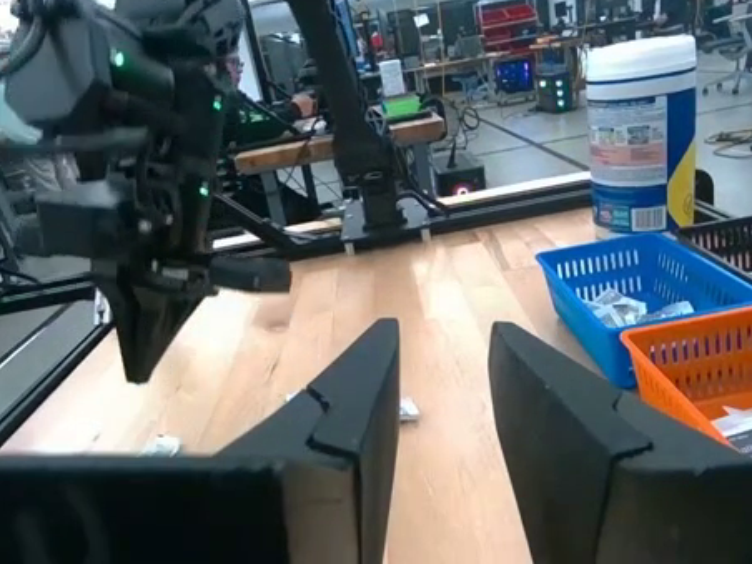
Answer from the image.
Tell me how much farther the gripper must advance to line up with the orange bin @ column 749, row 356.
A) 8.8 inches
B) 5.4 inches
A

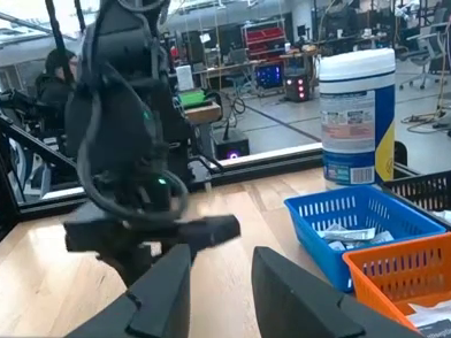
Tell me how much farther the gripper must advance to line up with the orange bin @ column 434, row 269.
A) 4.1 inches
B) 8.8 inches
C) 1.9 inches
B

